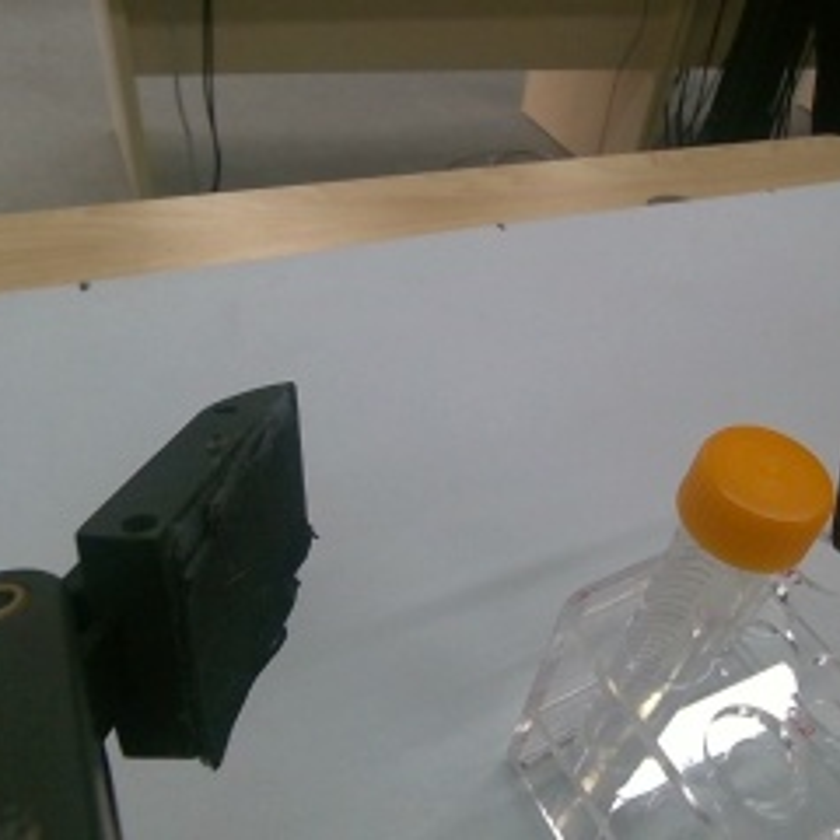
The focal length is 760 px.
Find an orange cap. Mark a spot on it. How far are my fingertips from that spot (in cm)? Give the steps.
Where the fingertips would meet: at (560, 433), depth ≈ 11.2 cm
Orange cap: at (757, 484), depth ≈ 11.0 cm
Forward = object depth − fingertip depth = 11.0 − 11.2 = -0.2 cm
Right of the fingertips ≈ 2.8 cm
Down from the fingertips ≈ 0.7 cm
Distance = √(forward² + right² + down²) = √((-0.2)² + 2.8² + 0.7²) = 2.9 cm
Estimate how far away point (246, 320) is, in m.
0.312
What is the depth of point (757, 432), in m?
0.118
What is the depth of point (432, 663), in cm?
21.3
